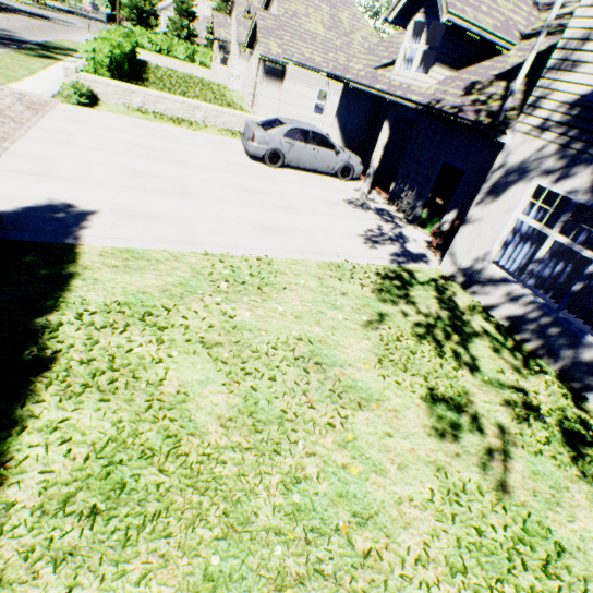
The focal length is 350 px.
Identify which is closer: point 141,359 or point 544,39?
point 141,359

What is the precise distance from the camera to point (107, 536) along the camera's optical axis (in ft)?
9.35

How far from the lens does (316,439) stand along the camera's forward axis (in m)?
4.02

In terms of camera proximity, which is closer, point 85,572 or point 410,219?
point 85,572

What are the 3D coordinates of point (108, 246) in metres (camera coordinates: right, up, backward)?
(-3.20, 0.86, -6.15)

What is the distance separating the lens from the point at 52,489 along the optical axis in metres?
3.07

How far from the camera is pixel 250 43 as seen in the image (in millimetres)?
22441

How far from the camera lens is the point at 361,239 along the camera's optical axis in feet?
30.6

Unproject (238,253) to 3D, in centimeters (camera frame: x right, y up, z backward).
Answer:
(-114, 87, -704)

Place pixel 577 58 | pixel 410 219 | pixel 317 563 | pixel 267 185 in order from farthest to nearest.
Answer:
1. pixel 410 219
2. pixel 267 185
3. pixel 577 58
4. pixel 317 563

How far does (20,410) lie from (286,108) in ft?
71.8

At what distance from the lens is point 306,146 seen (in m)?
12.7

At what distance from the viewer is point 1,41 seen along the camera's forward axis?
64.5 ft

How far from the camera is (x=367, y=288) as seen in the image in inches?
284

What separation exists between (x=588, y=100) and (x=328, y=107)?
18.5 metres

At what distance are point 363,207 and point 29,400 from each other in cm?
1033

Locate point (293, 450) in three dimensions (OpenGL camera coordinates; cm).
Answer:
(-2, -167, -385)

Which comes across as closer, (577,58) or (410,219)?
(577,58)

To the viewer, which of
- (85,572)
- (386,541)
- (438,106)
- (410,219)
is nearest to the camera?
(85,572)

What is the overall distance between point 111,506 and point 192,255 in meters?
4.35

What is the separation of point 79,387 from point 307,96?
2205 cm

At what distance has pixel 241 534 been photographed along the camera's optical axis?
3096 mm

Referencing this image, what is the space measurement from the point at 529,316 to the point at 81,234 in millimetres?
8600
